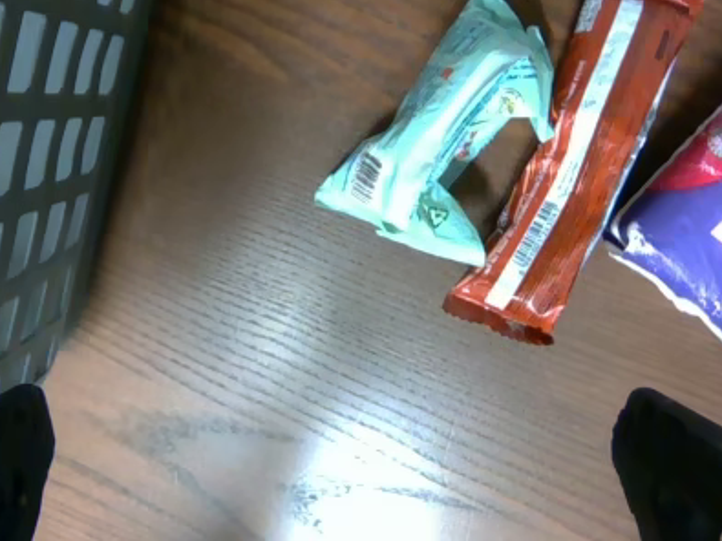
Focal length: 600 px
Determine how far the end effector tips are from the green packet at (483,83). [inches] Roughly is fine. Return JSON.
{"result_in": 7}

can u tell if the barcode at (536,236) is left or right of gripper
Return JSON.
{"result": "right"}

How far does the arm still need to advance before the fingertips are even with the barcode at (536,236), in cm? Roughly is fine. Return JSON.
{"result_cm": 16}

